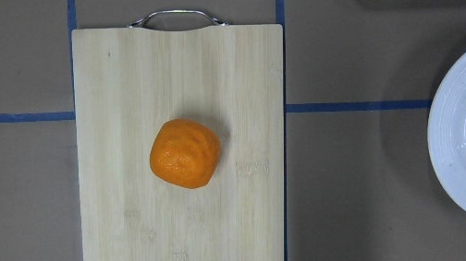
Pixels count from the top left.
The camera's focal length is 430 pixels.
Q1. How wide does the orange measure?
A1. approx. 70 millimeters

